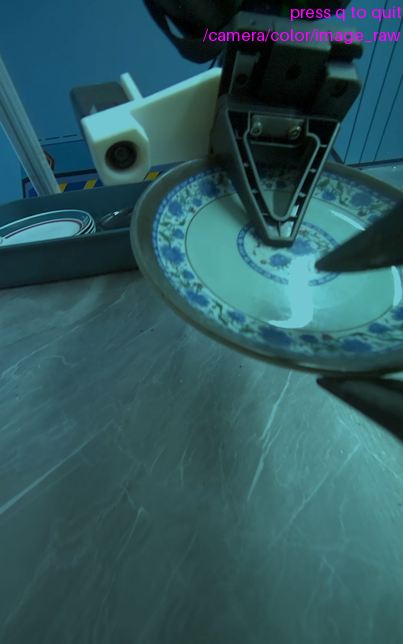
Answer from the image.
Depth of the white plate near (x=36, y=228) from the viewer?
Somewhere near 45.0 centimetres.
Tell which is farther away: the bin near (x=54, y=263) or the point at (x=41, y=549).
Farther: the bin near (x=54, y=263)
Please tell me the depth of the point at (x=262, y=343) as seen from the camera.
Around 8.9 centimetres.
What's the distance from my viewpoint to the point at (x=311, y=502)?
It's about 15.7 centimetres away.
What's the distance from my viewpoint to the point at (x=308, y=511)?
Maybe 15.4 centimetres.
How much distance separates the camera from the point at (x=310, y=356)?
8.6 centimetres from the camera.
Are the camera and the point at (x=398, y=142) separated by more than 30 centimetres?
Yes.
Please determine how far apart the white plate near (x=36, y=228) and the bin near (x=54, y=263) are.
I'd say 17.2 centimetres.
